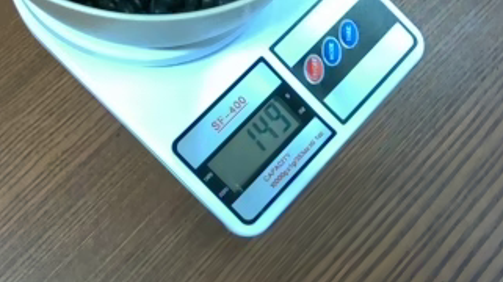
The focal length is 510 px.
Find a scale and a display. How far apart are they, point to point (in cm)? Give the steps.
Scale: at (245, 107), depth ≈ 25.8 cm
Display: at (271, 126), depth ≈ 25.9 cm
Difference in the image plane ≈ 1.7 cm
Depth difference = 25.9 - 25.8 = 0.1 cm
Straight-line distance = √(difference in the image plane² + depth difference²) = √(1.7² + 0.1²) = 1.7 cm
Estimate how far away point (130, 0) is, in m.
0.233
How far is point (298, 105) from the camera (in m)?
0.263
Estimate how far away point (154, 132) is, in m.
0.251
